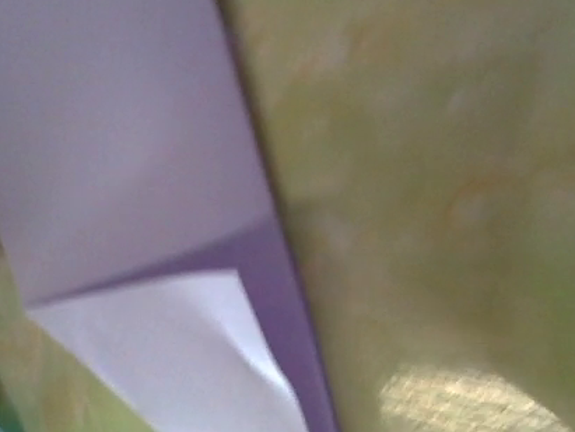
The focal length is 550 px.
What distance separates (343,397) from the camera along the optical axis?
0.426 feet

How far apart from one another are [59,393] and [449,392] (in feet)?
0.60

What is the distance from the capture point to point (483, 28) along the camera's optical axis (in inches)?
3.83

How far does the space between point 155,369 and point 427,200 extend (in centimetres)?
11.5

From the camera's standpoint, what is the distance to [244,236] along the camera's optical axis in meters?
0.14

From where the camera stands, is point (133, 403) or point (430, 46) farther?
point (133, 403)

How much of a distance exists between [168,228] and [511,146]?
0.335 ft

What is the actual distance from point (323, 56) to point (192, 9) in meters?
0.04

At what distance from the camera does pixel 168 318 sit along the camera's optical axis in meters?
0.17

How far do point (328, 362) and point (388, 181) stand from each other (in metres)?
0.05

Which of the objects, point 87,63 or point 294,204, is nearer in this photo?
point 294,204

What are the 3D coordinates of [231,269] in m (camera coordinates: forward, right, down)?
(0.148, -0.015, 0.015)

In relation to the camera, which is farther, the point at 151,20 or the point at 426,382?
the point at 151,20

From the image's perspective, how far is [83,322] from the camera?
0.21m

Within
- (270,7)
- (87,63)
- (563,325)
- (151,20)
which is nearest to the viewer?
(563,325)

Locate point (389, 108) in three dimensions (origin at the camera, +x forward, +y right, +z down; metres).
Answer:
(0.111, 0.021, -0.022)

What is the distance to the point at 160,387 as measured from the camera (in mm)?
181

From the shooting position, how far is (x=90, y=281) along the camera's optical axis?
0.654ft

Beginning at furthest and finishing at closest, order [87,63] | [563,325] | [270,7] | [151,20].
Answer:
[87,63] → [151,20] → [270,7] → [563,325]

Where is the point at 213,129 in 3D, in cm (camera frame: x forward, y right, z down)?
(14.5, -1.9, -2.3)

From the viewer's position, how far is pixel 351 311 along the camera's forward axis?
12.4 cm

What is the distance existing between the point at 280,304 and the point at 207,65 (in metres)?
0.06

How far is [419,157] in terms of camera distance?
0.11 m
